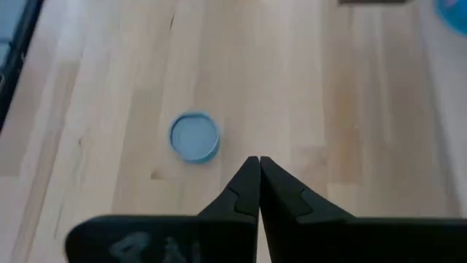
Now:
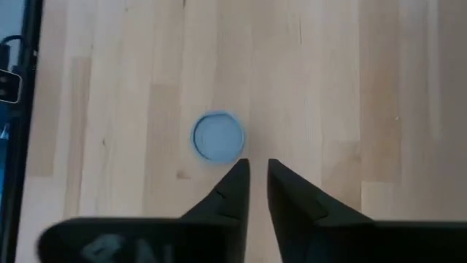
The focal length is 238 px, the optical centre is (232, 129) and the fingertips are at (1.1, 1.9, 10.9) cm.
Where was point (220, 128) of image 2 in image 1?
[196, 129]
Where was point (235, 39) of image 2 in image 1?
[214, 55]
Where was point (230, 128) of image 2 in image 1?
[205, 129]
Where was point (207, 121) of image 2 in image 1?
[184, 121]
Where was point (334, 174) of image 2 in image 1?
[303, 176]
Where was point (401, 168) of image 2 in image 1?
[363, 171]
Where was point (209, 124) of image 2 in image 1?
[185, 124]
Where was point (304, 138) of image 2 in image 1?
[274, 143]
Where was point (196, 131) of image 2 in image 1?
[173, 130]
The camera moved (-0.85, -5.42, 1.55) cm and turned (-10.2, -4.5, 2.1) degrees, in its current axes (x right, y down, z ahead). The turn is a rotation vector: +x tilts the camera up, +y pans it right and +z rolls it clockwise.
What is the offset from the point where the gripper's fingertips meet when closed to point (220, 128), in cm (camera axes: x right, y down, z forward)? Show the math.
In image 1: (196, 129)
Lens distortion: small
Corrected for the turn = (196, 129) rotated by (10.2, 4.5, -2.1) degrees = (214, 87)
Disparity in y = 87 - 128 = -41 px
Pixels from centre = 87 - 129 = -42 px
Depth = (focal length * move down - pixels from centre * move ahead) / disparity = (238 * (-5.42) - (-42) * 1.55) / (-41) = (-1289.96 - (-65.1)) / (-41) = -1224.86 / (-41) = 29.9 cm
Right of the camera ≈ -1.6 cm
Down from the camera ≈ 0.0 cm
From the fingertips = (right, down, depth) - fingertips = (-1.6, 0.0, 29.9) - (1.1, 1.9, 10.9) = (-2.7, -1.9, 19.0) cm
Would closing now pinch that exact spot? no
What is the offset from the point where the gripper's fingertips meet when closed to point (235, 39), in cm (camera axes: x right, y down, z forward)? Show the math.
In image 1: (214, 55)
Lens distortion: small
Corrected for the turn = (214, 55) rotated by (10.2, 4.5, -2.1) degrees = (228, 6)
Disparity in y = 6 - 39 = -33 px
Pixels from centre = 6 - 129 = -123 px
Depth = (focal length * move down - pixels from centre * move ahead) / disparity = (238 * (-5.42) - (-123) * 1.55) / (-33) = (-1289.96 - (-190.65)) / (-33) = -1099.31 / (-33) = 33.3 cm
Right of the camera = (x - centre x) * depth / focal length = (235 - 232) * 33.3 / 238 = 0.4 cm
Down from the camera = (y - centre y) * depth / focal length = (39 - 129) * 33.3 / 238 = -12.6 cm
From the fingertips = (right, down, depth) - fingertips = (0.4, -12.6, 33.3) - (1.1, 1.9, 10.9) = (-0.7, -14.5, 22.4) cm
Would closing now pinch that exact spot? no
